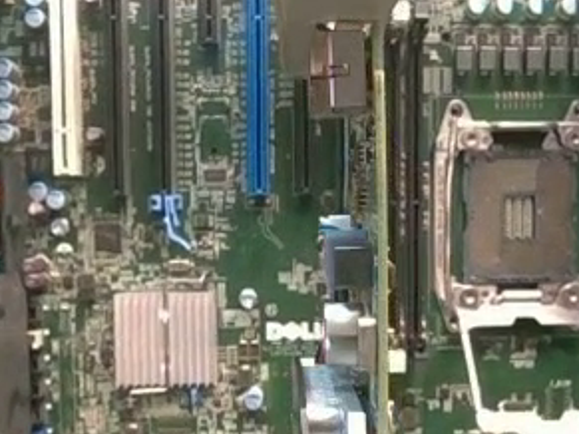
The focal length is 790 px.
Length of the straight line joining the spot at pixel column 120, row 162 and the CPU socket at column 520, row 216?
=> 17.7 centimeters
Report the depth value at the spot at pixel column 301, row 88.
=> 34.3 centimeters
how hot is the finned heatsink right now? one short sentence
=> Can't tell its temperature from a photo.
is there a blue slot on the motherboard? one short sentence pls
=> Yes, there's a long blue slot near the top.
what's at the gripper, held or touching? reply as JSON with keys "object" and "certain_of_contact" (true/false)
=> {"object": "circuit board seen edge-on, with metal connectors along one side", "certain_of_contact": false}
